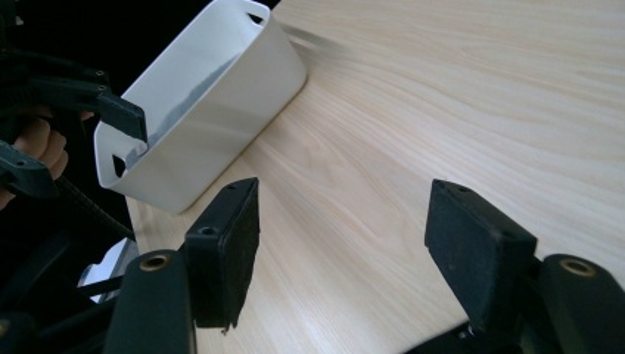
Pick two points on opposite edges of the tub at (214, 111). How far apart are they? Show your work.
True size ≈ 25.1 cm
Edges: (118, 191), (276, 22)
Apparent size = sqrt((276 - 118)^2 + (191 - 22)^2) = 231 px
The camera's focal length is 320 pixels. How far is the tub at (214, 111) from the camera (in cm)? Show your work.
Depth = focal length * true size / apparent size = 320 * 25.1 / 231 = 34.8 cm
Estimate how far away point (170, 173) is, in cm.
36.0
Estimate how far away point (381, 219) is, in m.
0.27
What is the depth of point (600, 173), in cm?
20.3
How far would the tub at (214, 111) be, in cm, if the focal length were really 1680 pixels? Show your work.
Depth = focal length * true size / apparent size = 1680 * 25.1 / 231 = 182.5 cm
